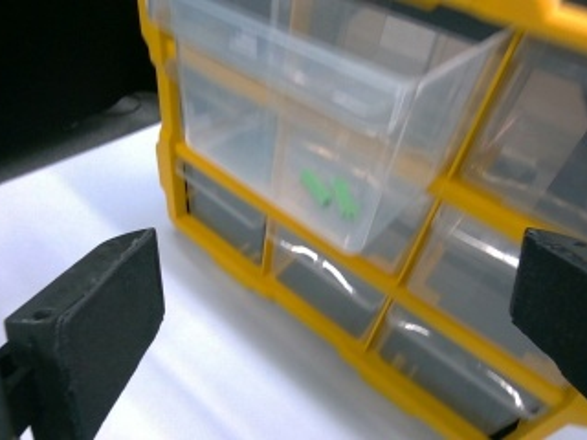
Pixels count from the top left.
The spot at [112, 77] is how far from the camera? Around 145.0cm.
distance from camera to the spot at [551, 384]? It's about 23.9cm away.
Of the spot at [431, 176] and the spot at [221, 94], which one is farther from the camera? I think the spot at [431, 176].
